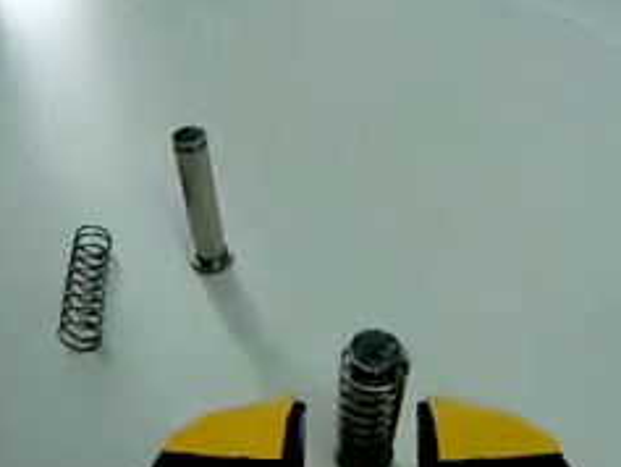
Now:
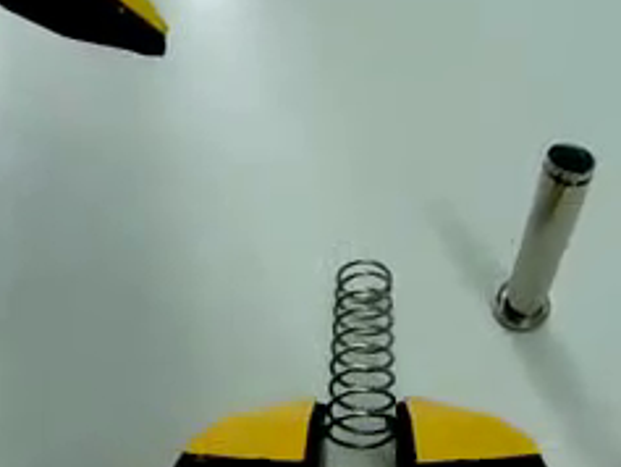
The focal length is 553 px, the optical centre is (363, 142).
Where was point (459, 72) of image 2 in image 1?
[204, 102]
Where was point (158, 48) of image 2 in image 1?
out of view
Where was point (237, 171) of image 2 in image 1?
[31, 191]
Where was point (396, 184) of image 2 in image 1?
[138, 188]
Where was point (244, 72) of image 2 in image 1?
[44, 120]
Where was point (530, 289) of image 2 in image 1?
[204, 241]
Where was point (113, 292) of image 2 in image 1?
out of view
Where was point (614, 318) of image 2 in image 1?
[288, 264]
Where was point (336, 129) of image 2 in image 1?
[102, 155]
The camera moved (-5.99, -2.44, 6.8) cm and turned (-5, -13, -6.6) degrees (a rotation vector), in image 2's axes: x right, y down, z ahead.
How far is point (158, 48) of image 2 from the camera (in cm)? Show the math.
Match in image 1: out of view, so can't triangulate
Depth ≈ 13.1 cm
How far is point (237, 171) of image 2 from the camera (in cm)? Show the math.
Match in image 1: (31, 191)
Lens distortion: too large to triangulate
Depth ≈ 19.9 cm
